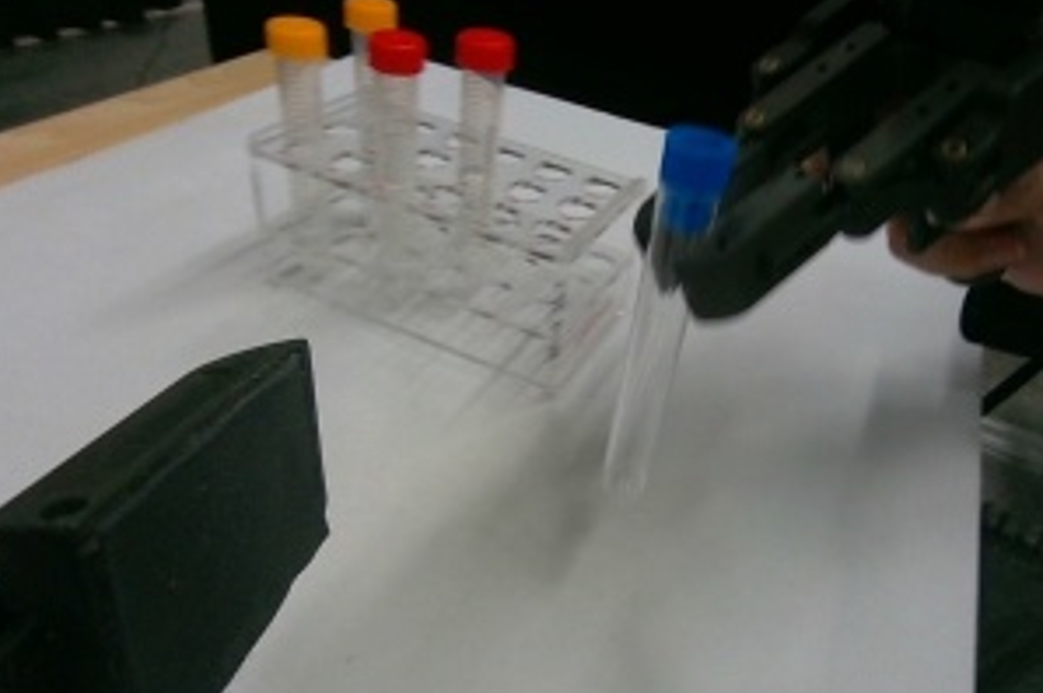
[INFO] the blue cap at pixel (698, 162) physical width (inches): 0.5
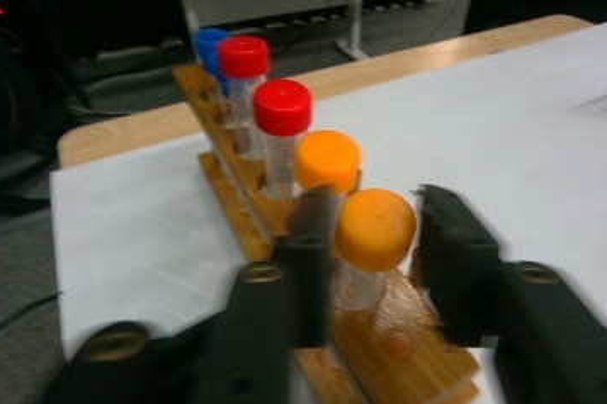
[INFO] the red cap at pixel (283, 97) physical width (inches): 0.7
